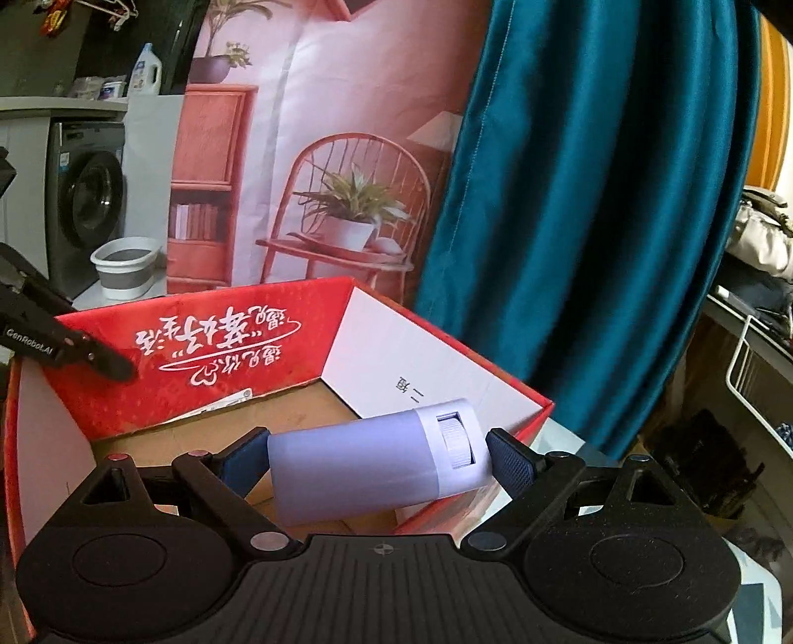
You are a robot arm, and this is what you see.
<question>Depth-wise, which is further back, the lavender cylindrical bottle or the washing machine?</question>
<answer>the washing machine</answer>
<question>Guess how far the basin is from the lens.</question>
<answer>~135 cm</answer>
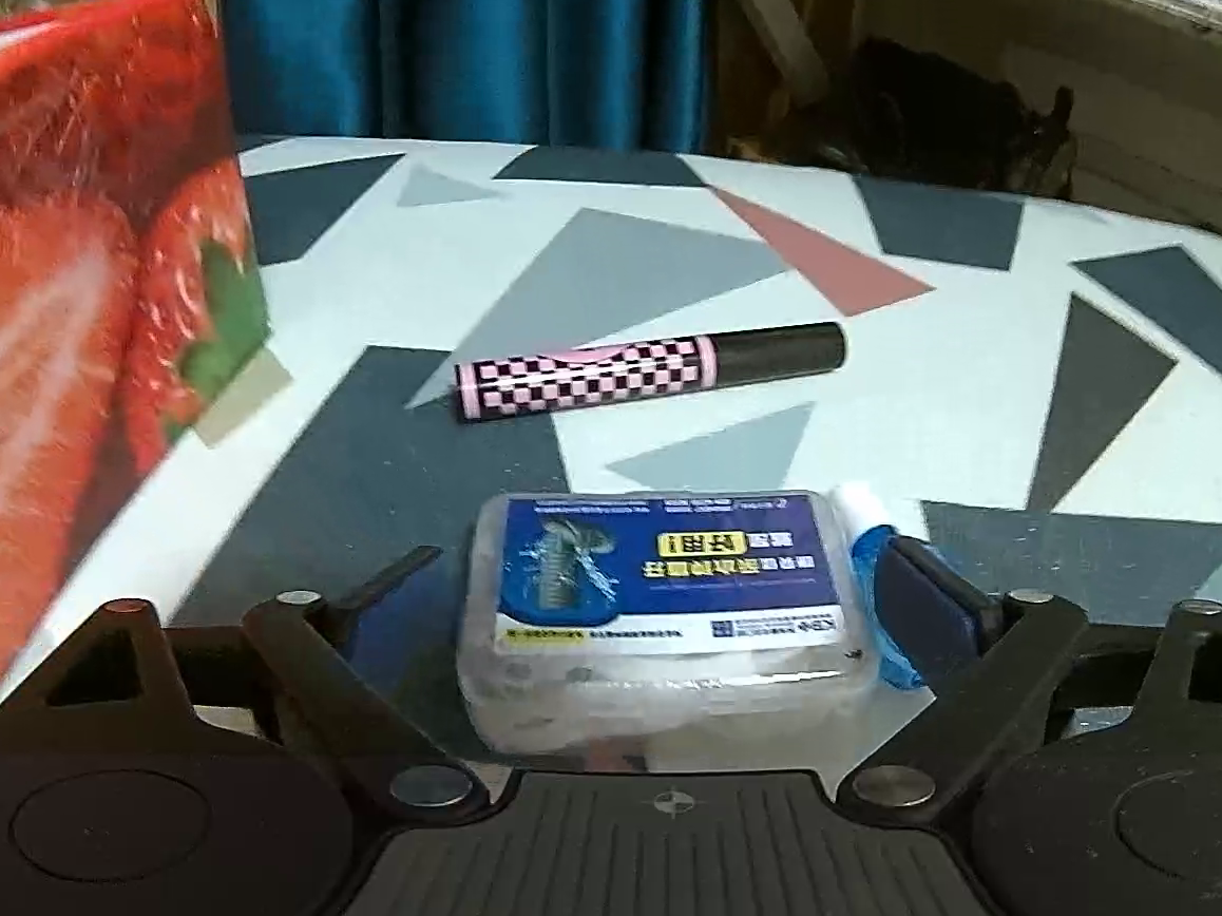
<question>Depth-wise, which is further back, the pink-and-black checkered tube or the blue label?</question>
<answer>the pink-and-black checkered tube</answer>
